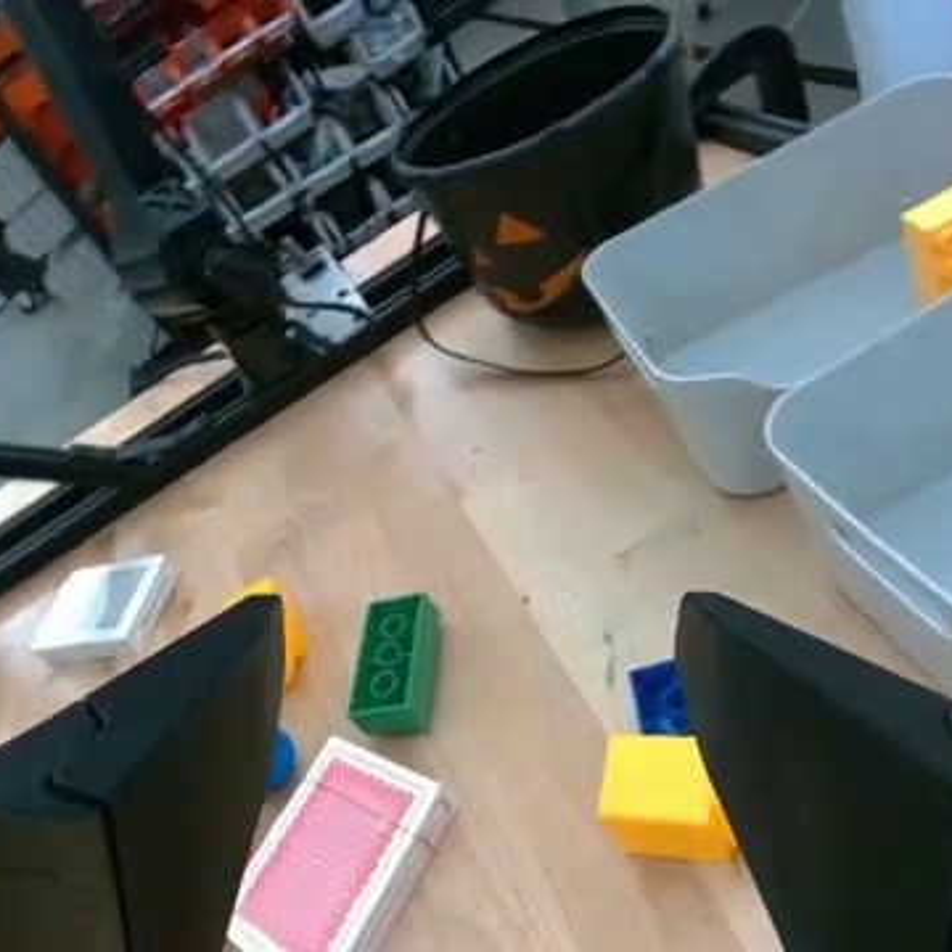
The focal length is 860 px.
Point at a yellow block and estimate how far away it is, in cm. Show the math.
Position in the image: (659, 805)
Opposite edges: (667, 736), (667, 858)
Size in pixels = 858 − 736 = 122 px
Real size ≈ 4.0 cm
Distance from the camera = focal length × real size / size in pixels = 860 × 4.0 / 122 = 28.2 cm
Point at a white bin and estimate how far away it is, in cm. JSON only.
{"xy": [752, 286], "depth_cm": 45.8}
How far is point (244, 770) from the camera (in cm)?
8.7
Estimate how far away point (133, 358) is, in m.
2.838
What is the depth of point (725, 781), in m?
0.092
